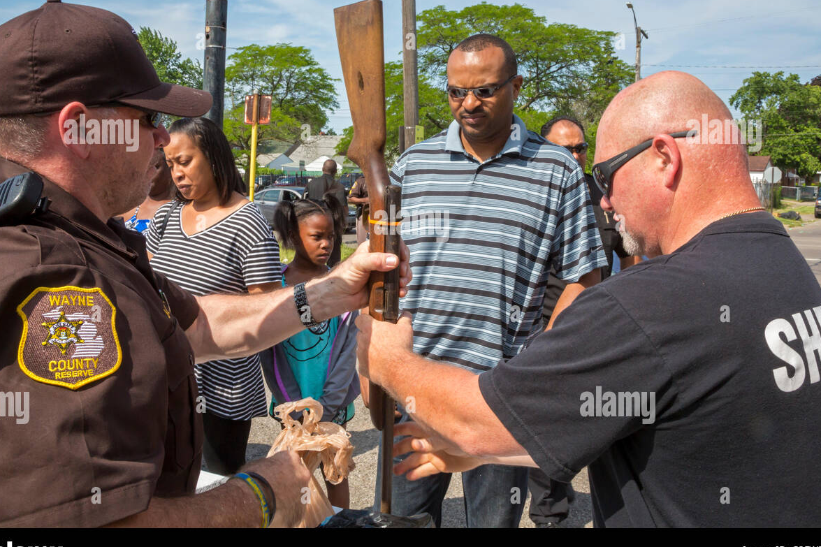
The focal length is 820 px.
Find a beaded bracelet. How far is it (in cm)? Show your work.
Position in the image: (260, 496)
Edges: (249, 473), (269, 526)
Span in pixels = sqrt((269 - 249)^2 + (526 - 473)^2) = 57 px
Physical span ≈ 6.9 cm
Distance = focal length * physical span / span in pixels = 820 * 6.9 / 57 = 99.3 cm
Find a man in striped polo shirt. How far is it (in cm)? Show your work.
Position in the image: (487, 249)
Edges: (469, 525), (498, 38)
Span in pixels = sqrt((498 - 469)^2 + (525 - 38)^2) = 488 px
Physical span ≈ 101.6 cm
Distance = focal length * physical span / span in pixels = 820 * 101.6 / 488 = 170.7 cm
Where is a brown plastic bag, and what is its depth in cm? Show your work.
Position in the image: (314, 453)
Edges: (302, 399), (328, 515)
Span in pixels = sqrt((328 - 302)^2 + (515 - 399)^2) = 119 px
Physical span ≈ 17.0 cm
Distance = focal length * physical span / span in pixels = 820 * 17.0 / 119 = 117.1 cm
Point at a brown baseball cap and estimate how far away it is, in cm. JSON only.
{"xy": [73, 66], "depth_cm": 94.5}
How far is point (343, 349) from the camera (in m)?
2.13
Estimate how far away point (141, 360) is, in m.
0.87
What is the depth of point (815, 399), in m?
0.93
